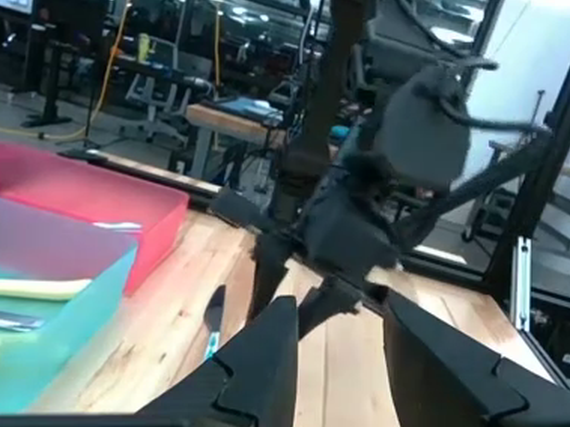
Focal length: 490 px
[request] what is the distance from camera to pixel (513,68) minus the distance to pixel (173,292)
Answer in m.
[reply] 3.71 metres behind.
